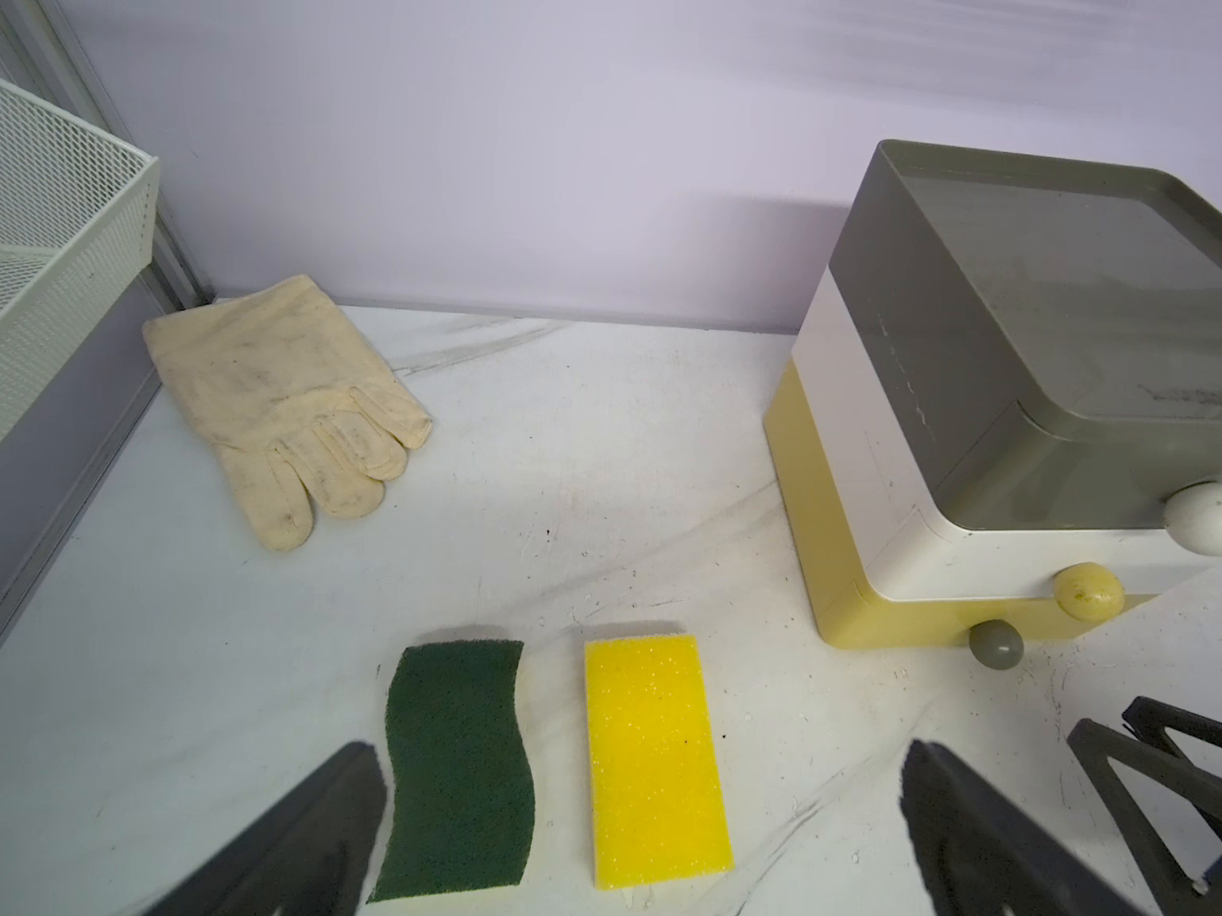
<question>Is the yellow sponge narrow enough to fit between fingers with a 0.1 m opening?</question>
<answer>yes</answer>
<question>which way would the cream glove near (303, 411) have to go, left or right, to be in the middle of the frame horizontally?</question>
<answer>right</answer>
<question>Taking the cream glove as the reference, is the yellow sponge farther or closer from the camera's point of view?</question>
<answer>closer</answer>
